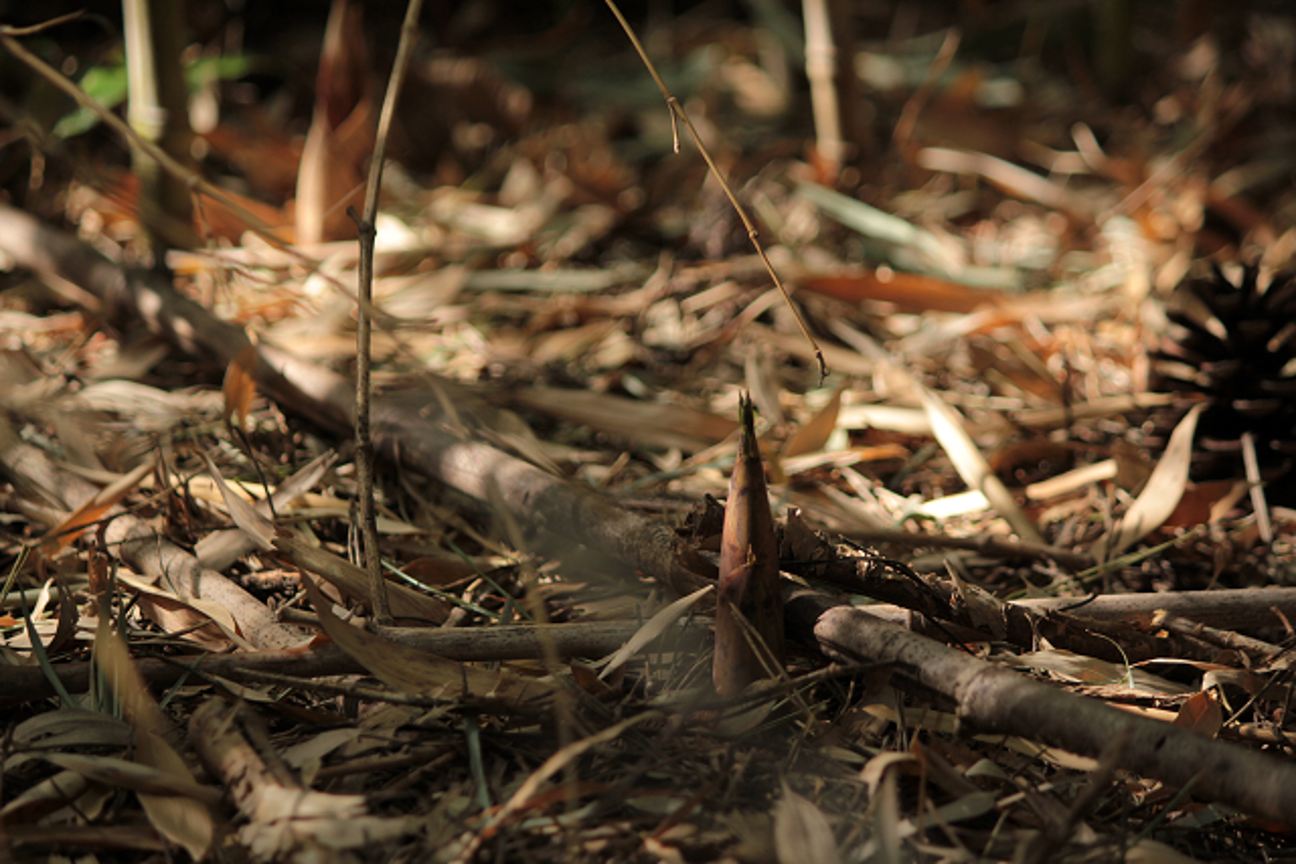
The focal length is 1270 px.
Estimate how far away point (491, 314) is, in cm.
79.8
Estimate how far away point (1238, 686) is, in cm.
45.6
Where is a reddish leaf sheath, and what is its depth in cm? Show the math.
Location: (748, 575)
Opposite edges: (742, 690), (750, 399)
Apparent span = sqrt((750 - 742)^2 + (690 - 399)^2) = 291 px
Actual span ≈ 9.5 cm
Depth = focal length * actual span / apparent span = 1270 * 9.5 / 291 = 41.5 cm
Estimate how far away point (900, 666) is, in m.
0.410
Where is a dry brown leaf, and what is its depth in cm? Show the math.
Location: (632, 417)
Opposite edges: (517, 395), (732, 434)
Apparent span = sqrt((732 - 517)^2 + (434 - 395)^2) = 219 px
Actual span ≈ 11.1 cm
Depth = focal length * actual span / apparent span = 1270 * 11.1 / 219 = 64.4 cm
